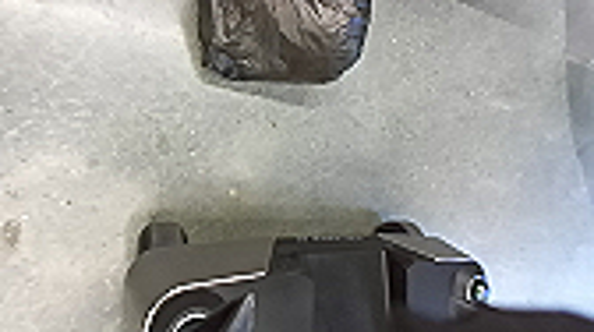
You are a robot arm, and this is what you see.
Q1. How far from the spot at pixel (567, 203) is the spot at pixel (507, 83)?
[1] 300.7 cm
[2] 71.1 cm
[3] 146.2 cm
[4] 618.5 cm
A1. [2] 71.1 cm

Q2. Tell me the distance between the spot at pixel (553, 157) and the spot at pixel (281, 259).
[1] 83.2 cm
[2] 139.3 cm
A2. [2] 139.3 cm

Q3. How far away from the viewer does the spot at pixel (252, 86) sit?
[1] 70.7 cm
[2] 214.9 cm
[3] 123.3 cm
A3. [1] 70.7 cm

